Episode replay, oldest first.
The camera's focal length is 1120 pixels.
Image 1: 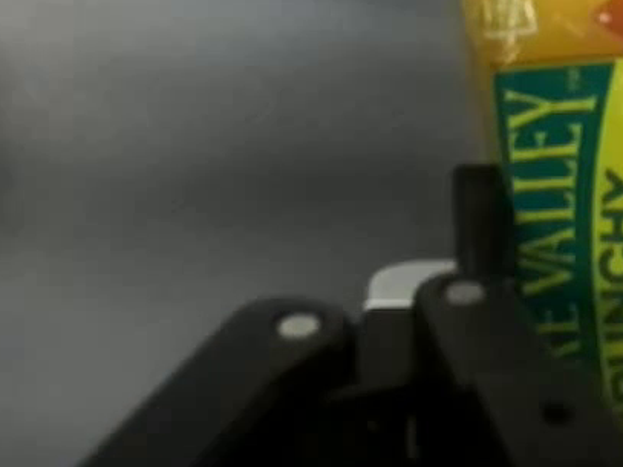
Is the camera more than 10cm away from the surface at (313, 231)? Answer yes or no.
yes
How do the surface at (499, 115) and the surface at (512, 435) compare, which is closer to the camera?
the surface at (512, 435)
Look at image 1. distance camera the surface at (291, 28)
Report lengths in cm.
22.4cm
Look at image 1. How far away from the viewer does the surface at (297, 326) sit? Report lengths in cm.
12.0cm
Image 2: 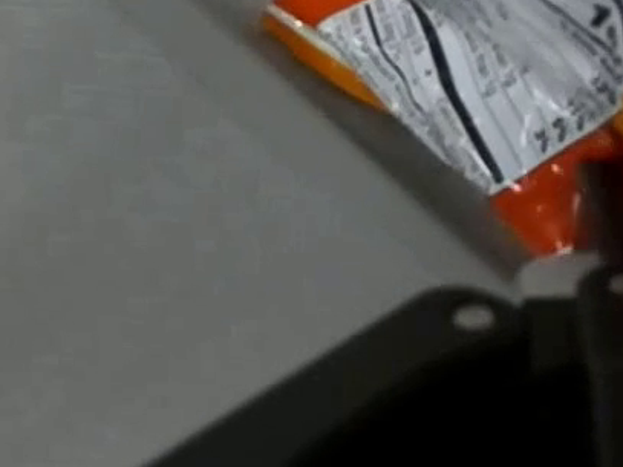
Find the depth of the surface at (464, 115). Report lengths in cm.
16.4cm
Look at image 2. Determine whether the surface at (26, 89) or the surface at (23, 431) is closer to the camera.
the surface at (26, 89)
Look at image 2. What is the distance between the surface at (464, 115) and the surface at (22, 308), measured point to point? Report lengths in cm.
14.3cm
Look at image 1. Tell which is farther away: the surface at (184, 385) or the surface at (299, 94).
the surface at (299, 94)
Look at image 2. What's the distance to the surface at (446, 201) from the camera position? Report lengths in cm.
23.1cm
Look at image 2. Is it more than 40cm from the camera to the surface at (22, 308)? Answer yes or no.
no
